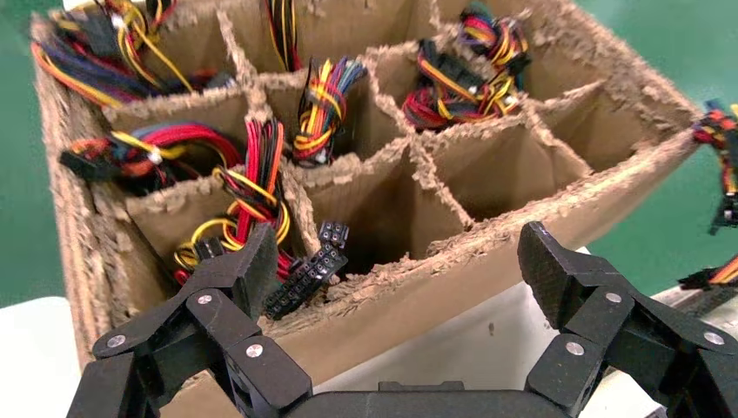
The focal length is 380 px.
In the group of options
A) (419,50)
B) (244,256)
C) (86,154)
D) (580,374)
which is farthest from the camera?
(419,50)

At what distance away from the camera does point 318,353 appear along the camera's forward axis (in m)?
0.21

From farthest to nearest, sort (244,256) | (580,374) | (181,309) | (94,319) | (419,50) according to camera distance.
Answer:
(419,50) → (94,319) → (244,256) → (181,309) → (580,374)

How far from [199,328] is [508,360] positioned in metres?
0.43

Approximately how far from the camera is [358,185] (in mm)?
262

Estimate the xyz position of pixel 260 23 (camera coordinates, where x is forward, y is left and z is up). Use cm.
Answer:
(31.3, 9.2, 15.7)

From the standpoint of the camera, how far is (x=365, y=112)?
314mm

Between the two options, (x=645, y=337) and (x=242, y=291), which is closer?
(x=645, y=337)

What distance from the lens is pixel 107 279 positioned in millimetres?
182

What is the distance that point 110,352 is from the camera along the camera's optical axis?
8.3 centimetres

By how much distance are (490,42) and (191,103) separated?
0.22 m

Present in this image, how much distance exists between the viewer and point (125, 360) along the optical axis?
0.08 m

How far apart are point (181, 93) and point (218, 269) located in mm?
201

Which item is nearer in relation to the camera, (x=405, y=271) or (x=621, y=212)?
(x=405, y=271)

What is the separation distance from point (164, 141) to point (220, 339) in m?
0.18

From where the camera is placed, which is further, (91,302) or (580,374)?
(91,302)

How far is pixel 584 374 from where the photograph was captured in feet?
0.24

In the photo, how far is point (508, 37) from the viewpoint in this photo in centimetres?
30.8

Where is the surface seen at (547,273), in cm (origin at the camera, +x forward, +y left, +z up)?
(12.4, -5.8, -2.0)

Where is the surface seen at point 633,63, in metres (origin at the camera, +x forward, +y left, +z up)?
(0.298, -0.208, 0.119)

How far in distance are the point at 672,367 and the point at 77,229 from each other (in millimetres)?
229

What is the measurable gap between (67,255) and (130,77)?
0.404 feet

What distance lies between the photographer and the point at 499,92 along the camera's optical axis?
278mm
